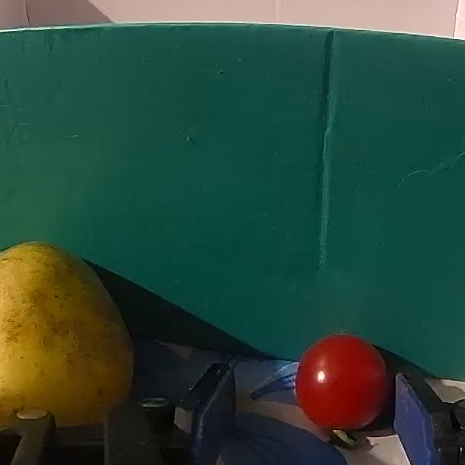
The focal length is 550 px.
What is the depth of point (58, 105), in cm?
12.2
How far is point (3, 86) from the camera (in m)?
0.12
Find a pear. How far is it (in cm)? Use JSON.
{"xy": [34, 334], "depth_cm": 11.5}
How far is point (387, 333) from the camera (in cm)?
16.0
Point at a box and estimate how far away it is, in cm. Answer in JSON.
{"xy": [292, 131], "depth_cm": 12.1}
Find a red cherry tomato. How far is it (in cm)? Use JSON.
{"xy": [341, 384], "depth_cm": 14.5}
